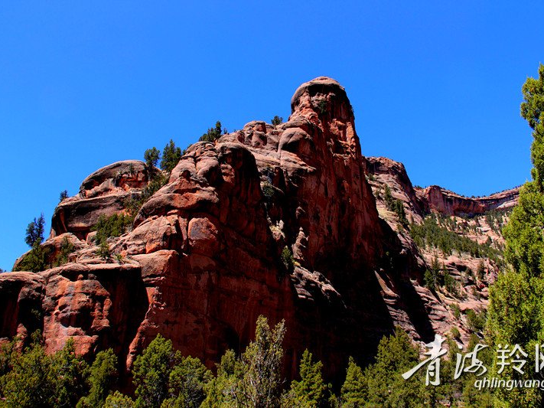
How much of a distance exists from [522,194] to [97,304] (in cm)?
2877

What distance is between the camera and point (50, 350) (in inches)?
1256

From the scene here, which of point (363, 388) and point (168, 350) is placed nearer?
point (168, 350)

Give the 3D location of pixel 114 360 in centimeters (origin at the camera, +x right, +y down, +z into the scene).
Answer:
(-1073, 1068, 3102)

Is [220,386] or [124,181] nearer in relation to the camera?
[220,386]

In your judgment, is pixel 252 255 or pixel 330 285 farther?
pixel 330 285

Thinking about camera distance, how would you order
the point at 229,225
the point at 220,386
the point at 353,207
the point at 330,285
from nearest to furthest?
the point at 220,386 → the point at 229,225 → the point at 330,285 → the point at 353,207

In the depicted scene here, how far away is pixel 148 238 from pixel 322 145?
38.7m

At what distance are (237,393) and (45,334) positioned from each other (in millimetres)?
17358

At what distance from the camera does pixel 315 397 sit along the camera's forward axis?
3920cm

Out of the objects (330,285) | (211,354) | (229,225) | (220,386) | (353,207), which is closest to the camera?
(220,386)

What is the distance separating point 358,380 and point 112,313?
79.4ft

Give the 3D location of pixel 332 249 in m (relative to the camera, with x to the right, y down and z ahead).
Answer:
(8.57, 6.40, 64.13)

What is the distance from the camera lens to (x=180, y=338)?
34980mm

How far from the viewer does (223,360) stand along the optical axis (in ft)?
113

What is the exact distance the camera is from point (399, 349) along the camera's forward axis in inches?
2005

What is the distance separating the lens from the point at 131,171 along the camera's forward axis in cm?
6454

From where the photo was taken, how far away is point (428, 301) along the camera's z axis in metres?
77.5

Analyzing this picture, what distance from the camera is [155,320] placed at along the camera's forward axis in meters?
34.3

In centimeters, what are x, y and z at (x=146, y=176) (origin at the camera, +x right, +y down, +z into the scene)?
(-1789, -393, 6489)

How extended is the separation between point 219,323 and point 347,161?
4410cm

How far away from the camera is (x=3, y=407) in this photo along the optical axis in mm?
27612

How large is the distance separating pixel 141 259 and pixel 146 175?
99.0 ft
